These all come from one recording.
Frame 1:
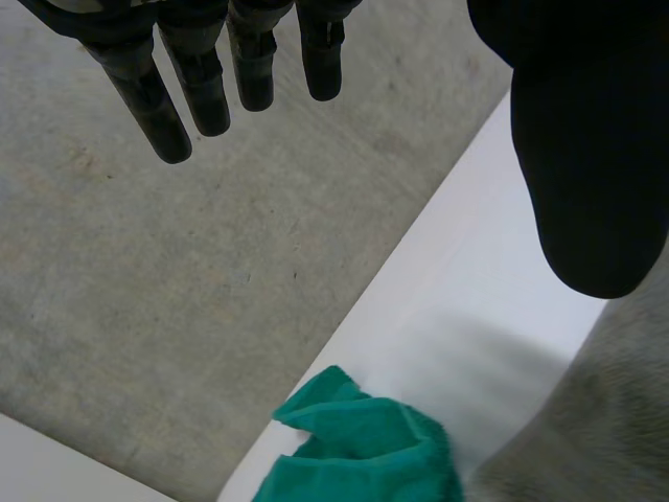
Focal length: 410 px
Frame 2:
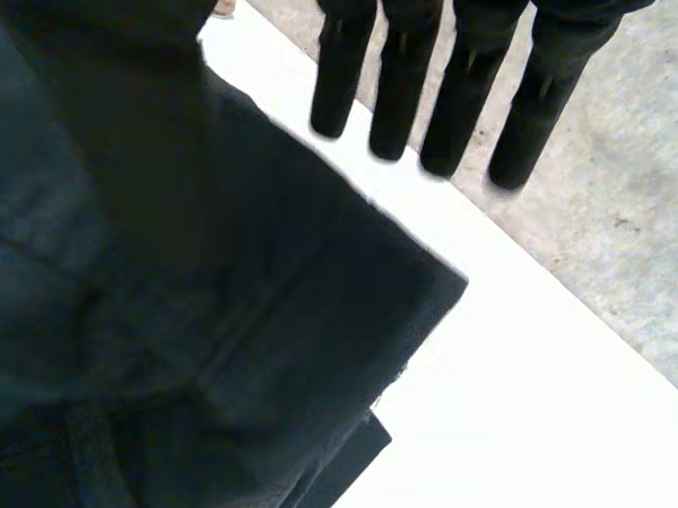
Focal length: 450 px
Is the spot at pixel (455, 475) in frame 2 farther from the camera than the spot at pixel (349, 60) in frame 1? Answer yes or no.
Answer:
No.
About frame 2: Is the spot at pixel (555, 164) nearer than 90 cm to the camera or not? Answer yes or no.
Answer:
Yes.
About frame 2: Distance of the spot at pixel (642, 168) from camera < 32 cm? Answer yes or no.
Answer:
No.
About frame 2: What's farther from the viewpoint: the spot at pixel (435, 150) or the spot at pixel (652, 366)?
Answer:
The spot at pixel (652, 366).
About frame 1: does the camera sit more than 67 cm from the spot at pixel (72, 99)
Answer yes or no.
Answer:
No.
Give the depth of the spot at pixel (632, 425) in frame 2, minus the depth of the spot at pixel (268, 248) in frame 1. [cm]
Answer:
-16.1 cm.
